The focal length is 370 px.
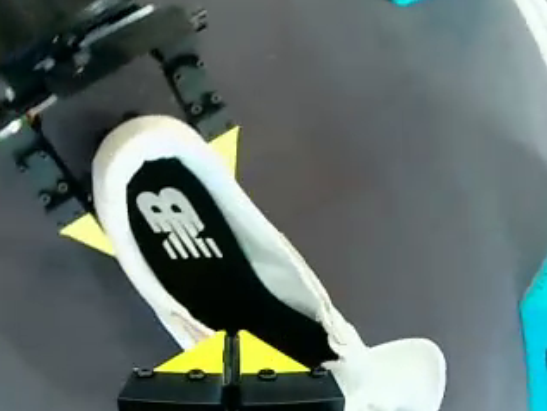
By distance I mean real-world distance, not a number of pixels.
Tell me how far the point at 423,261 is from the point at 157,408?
32.1 cm

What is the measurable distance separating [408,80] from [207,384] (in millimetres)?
343

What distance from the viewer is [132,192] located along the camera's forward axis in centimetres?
20.4

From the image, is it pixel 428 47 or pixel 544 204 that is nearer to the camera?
pixel 428 47

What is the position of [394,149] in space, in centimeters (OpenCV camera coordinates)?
(11.3, -5.1, 32.4)

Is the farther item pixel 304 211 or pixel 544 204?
pixel 544 204

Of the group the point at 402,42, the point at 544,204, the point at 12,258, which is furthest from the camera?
the point at 544,204

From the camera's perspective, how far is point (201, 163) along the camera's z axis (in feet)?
0.542

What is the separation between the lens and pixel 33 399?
0.683 ft

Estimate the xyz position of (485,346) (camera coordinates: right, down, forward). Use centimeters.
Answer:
(27.7, 17.8, 38.5)

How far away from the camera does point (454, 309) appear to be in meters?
0.357

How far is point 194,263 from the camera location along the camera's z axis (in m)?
0.219

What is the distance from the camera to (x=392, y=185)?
1.057 ft

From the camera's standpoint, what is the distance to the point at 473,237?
36.7 centimetres

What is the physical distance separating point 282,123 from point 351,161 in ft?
0.227

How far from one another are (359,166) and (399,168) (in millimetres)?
46

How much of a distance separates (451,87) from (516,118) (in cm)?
14.8

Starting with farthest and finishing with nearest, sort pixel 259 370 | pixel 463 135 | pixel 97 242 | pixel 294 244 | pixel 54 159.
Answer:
1. pixel 463 135
2. pixel 294 244
3. pixel 97 242
4. pixel 54 159
5. pixel 259 370

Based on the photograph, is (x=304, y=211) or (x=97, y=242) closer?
(x=97, y=242)

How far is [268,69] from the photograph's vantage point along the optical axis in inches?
11.02

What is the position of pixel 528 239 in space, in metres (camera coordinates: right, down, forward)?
(0.360, 0.047, 0.417)

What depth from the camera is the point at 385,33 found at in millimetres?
327

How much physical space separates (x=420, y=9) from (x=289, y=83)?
21.0 centimetres
